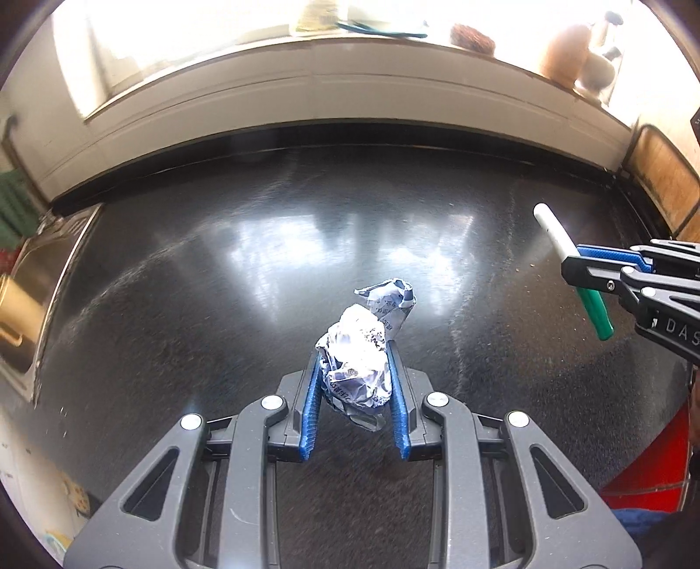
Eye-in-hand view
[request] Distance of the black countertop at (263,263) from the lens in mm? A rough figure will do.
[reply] 253
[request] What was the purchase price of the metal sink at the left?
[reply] The photo cannot show that.
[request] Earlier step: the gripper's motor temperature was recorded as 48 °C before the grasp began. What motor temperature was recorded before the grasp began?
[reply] The recorded motor temperature was 48 °C.
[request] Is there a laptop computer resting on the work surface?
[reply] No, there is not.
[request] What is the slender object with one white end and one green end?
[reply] It appears to be a marker.
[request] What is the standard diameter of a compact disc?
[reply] 120 millimetres.
